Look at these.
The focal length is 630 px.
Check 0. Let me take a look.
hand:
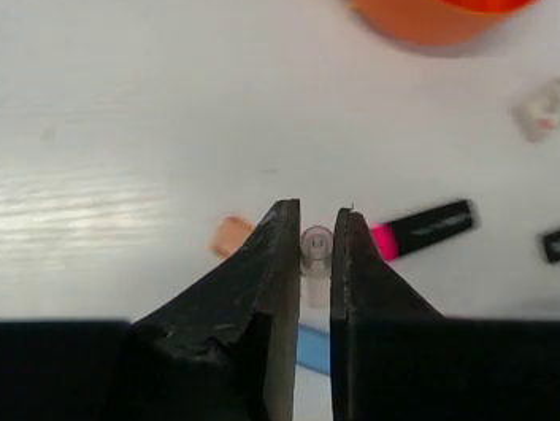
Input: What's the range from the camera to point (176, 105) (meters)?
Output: 0.419 m.
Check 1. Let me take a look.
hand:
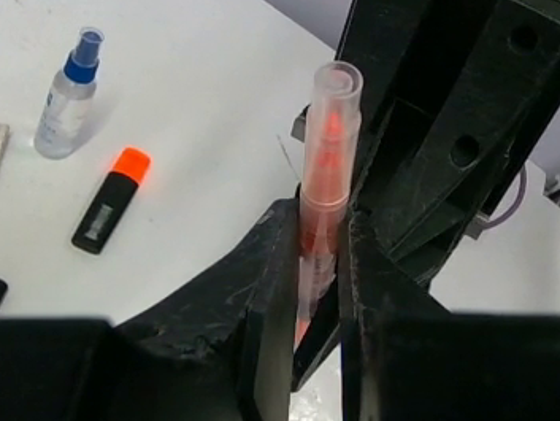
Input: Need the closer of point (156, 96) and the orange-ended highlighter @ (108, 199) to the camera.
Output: The orange-ended highlighter @ (108, 199).
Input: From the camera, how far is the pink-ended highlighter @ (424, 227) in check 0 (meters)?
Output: 0.436 m.
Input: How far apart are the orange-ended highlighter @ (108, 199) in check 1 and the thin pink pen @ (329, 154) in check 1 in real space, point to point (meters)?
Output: 0.429 m.
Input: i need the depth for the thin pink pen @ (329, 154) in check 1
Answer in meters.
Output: 0.122 m.
